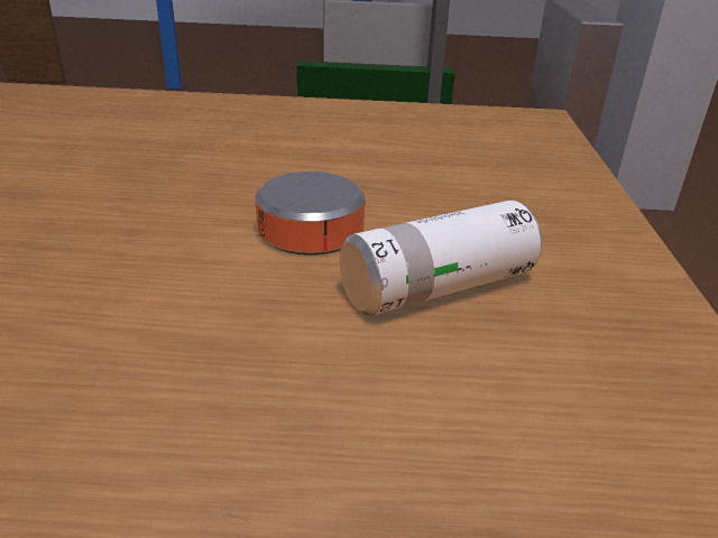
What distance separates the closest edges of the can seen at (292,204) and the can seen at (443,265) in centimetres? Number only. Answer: 4
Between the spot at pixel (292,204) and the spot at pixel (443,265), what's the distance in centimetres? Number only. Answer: 13
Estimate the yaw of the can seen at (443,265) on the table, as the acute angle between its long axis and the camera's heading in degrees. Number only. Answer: 62
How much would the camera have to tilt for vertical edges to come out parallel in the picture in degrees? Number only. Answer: 32
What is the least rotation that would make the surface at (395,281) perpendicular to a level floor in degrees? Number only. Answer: 16
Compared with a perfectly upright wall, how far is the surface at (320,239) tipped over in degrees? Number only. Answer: 0
